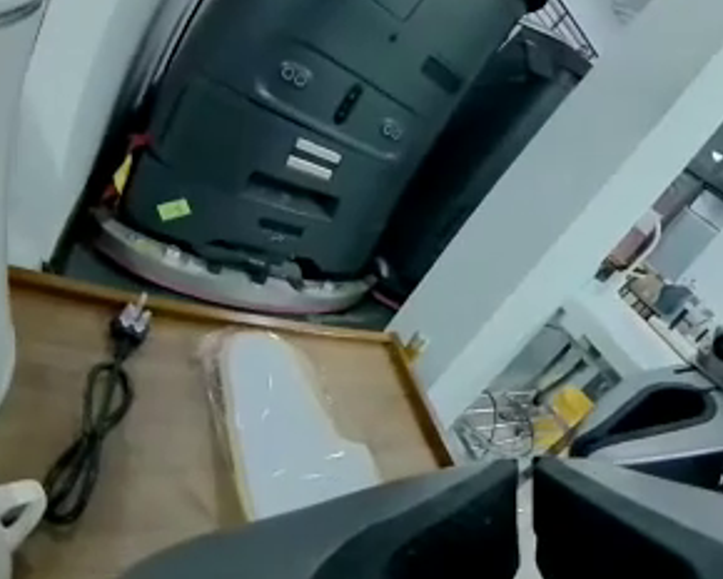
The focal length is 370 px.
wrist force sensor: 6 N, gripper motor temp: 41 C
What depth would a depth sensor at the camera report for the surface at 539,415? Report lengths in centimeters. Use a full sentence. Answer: The z-distance from the camera to the surface at 539,415 is 131.3 cm.
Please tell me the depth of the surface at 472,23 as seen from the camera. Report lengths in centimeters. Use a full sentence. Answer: The surface at 472,23 is at a depth of 66.8 cm.
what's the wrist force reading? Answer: 6 N
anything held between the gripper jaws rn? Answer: nothing visible
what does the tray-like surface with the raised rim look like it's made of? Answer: wood or wood-look board
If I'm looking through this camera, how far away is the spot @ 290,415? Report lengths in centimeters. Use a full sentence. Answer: From where the picture was taken, the spot @ 290,415 is about 33.1 cm away.
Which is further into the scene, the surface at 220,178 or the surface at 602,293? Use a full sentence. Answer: For the surface at 220,178 versus the surface at 602,293, the deeper object is the surface at 602,293.
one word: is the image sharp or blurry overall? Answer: blurry
